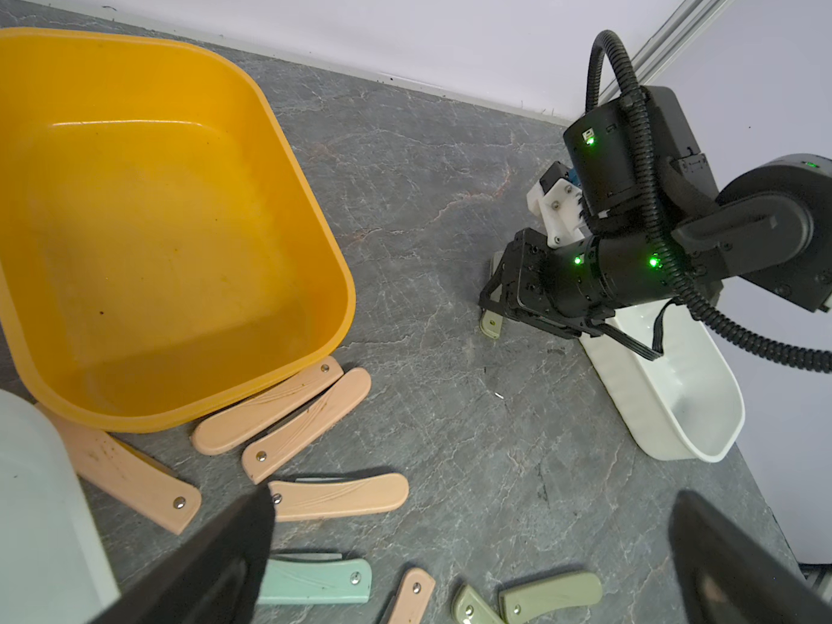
Along the tool axis, the peach knives @ x=306, y=414 sit beyond the tool tip by 6.0 inches.
Measured sideways from the fingers, the position of the peach knives @ x=306, y=414 is 4.2 inches left.
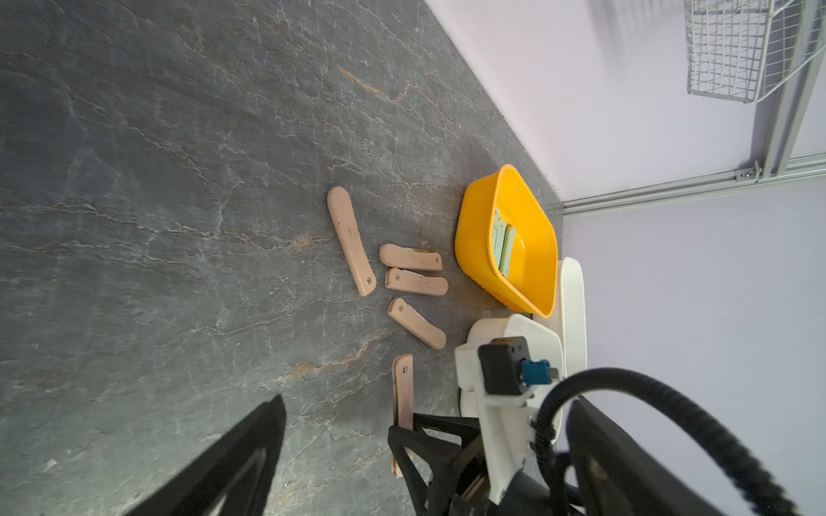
Along the tool axis, the yellow box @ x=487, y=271 sits beyond the tool tip by 10.4 inches.
Measured sideways from the fingers, the position of the yellow box is 3.6 inches right.
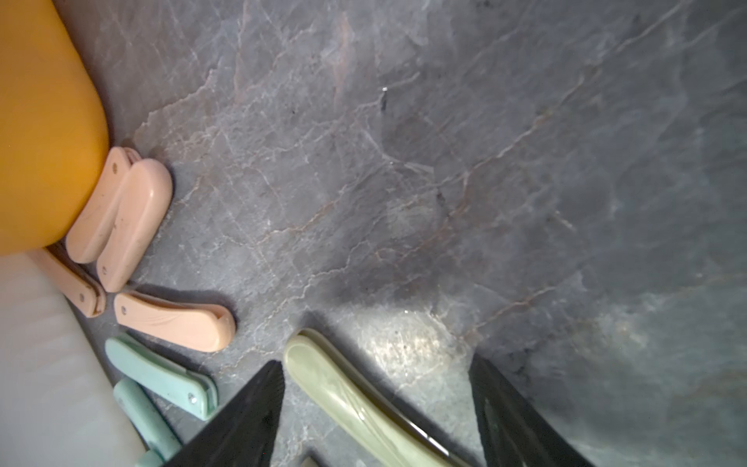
Measured sideways from the fingers, the position of the olive knife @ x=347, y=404 is 0.5 inches left.
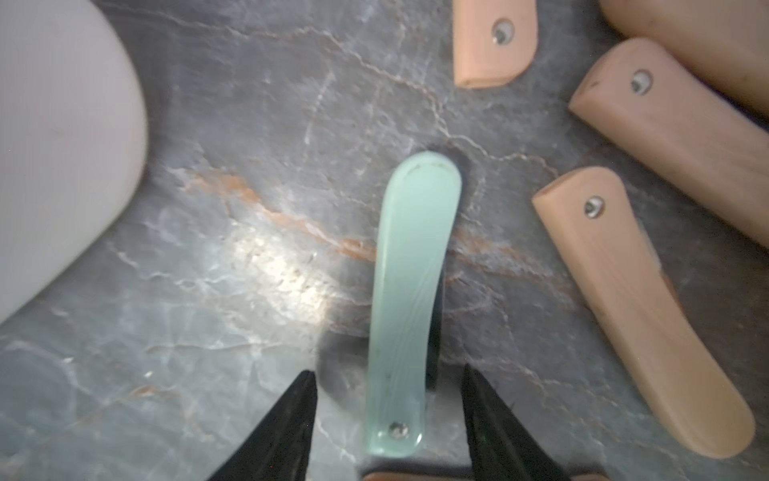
Measured sideways from the fingers, the position of the mint-teal fruit knife @ x=409, y=291 is 0.3 inches right.
